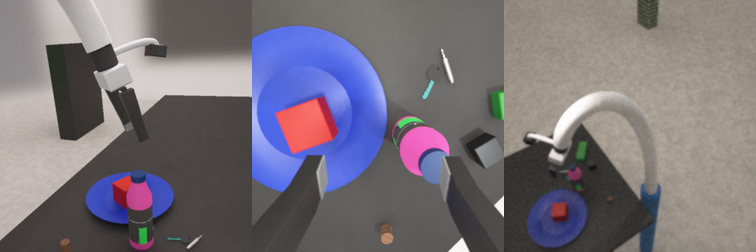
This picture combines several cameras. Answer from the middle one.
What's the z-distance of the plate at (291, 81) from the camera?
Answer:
36.6 cm
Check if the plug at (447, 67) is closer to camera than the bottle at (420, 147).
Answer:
no
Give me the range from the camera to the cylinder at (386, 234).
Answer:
38.5 cm
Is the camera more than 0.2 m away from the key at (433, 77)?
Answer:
yes
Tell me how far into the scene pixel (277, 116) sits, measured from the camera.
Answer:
31.8 cm
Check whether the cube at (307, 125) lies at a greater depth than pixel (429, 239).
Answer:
no
